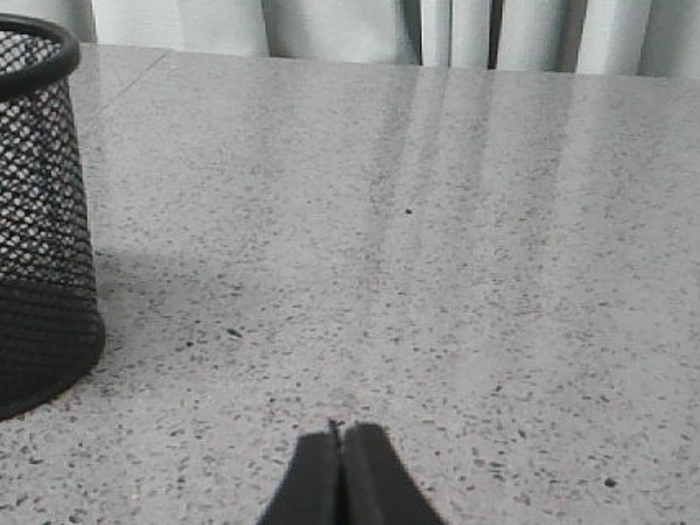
Please determine how far apart the spot at (218, 369) and the spot at (150, 227) are. I need it in mm. No need to be exact.
106 mm.
What's the distance from my viewpoint to the spot at (2, 227), in mm? No need to be exact.
212 mm.
Which would the camera see as farther away: the spot at (150, 227) or the spot at (323, 144)?
The spot at (323, 144).
Tell me the distance from the viewpoint to the spot at (218, 369). I need it in mm. No need to be exact.
252 mm.
What's the camera's distance to the spot at (536, 353), in mm? No need to be exact.
267 mm.
For this image, determine the depth of the spot at (656, 321). I need it in mm. No need to be exact.
287 mm.
What's the depth of the spot at (618, 357) in this frame, in mm? No need to be exact.
267 mm.
